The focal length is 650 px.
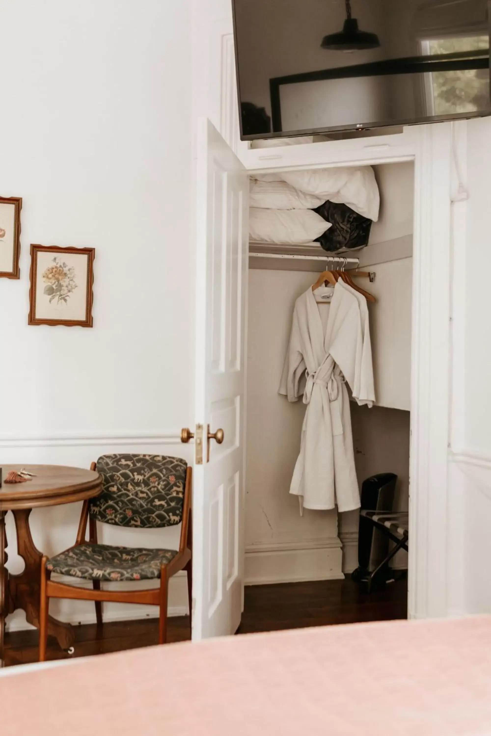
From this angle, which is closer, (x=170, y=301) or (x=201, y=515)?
(x=201, y=515)

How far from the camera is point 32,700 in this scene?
0.96 meters

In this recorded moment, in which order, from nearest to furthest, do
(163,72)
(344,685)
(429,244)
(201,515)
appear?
(344,685) → (201,515) → (429,244) → (163,72)

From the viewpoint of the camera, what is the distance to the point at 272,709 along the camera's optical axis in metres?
0.95

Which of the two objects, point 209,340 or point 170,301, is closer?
point 209,340

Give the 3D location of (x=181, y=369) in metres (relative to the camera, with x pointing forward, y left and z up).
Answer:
(3.33, 0.33, -0.01)

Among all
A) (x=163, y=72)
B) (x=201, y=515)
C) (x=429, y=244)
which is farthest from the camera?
(x=163, y=72)

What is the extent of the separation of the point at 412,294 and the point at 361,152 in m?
0.68

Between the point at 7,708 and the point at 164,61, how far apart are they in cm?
313

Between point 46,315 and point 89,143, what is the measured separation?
2.91ft

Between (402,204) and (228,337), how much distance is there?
131cm

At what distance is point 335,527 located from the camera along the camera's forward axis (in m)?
3.92

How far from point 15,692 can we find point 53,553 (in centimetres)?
230

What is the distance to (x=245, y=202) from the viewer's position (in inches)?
122

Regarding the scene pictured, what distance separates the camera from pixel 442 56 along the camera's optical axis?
8.13 ft

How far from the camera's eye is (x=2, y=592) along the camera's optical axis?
2695 millimetres

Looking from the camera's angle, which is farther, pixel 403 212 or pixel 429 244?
pixel 403 212

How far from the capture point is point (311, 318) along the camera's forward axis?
3.71m

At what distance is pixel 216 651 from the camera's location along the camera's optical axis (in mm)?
1161

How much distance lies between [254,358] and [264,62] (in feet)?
5.47

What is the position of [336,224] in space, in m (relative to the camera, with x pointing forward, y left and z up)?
(3.67, -0.52, 0.81)

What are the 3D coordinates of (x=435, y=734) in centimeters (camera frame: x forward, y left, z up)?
(89, -26, -50)

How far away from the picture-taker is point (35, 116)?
10.3 ft
